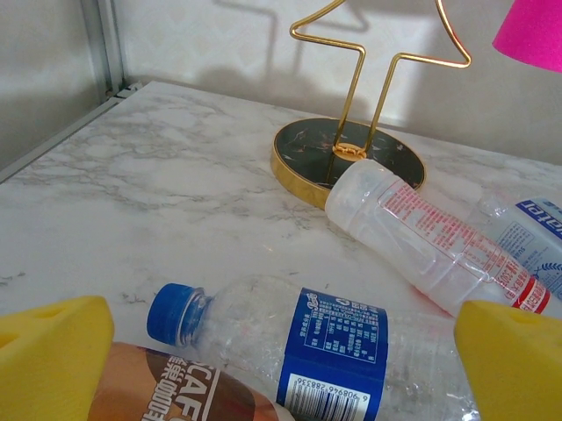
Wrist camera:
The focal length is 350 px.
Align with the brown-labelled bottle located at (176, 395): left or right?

Left.

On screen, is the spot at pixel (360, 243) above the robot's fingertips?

Yes.

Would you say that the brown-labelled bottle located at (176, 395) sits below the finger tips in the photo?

Yes.

